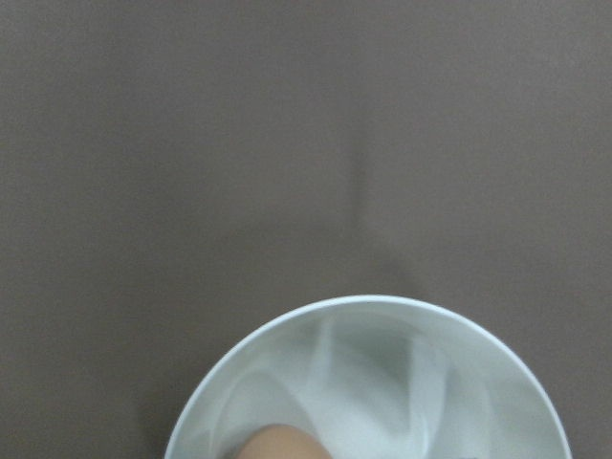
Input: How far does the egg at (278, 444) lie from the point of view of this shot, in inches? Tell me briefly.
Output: 6.1 inches.
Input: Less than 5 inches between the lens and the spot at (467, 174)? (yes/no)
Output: No
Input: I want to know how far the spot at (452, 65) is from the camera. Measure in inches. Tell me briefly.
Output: Maybe 7.0 inches.
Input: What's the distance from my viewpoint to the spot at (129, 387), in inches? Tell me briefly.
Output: The camera is 6.7 inches from the spot at (129, 387).
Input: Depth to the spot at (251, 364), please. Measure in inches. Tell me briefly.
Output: 6.5 inches, roughly.
